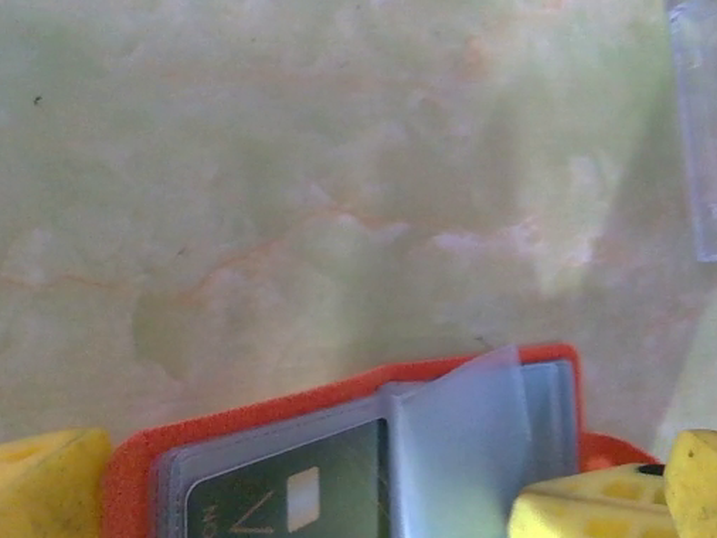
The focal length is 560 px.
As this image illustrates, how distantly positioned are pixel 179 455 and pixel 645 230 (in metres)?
0.175

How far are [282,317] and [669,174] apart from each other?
0.161 meters

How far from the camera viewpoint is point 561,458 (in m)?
0.175

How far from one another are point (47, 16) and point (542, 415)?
0.550 ft

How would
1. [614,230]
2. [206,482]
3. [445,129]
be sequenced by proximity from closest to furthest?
[206,482]
[445,129]
[614,230]

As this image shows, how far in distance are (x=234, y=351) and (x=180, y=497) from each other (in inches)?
1.47

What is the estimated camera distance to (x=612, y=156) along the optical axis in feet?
0.637

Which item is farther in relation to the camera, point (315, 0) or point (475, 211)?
point (475, 211)

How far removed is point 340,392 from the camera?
0.141 metres

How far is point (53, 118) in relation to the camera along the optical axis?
121 mm

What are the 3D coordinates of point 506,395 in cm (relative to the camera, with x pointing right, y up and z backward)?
(4.3, -3.7, -16.2)

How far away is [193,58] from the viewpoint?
0.439 feet

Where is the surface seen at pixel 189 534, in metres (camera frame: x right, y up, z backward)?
(-0.032, -0.050, -0.107)

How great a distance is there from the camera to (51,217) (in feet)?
0.396

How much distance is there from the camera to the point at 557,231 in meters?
0.182

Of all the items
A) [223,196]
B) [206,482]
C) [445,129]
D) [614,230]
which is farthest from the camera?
[614,230]

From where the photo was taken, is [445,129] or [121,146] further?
[445,129]

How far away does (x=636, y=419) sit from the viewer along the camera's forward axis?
195mm

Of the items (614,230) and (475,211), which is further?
(614,230)

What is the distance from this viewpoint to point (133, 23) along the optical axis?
12.8 cm

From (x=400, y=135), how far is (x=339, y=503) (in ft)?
0.320

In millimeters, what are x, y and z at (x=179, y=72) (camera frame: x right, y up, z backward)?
(-43, 47, -132)
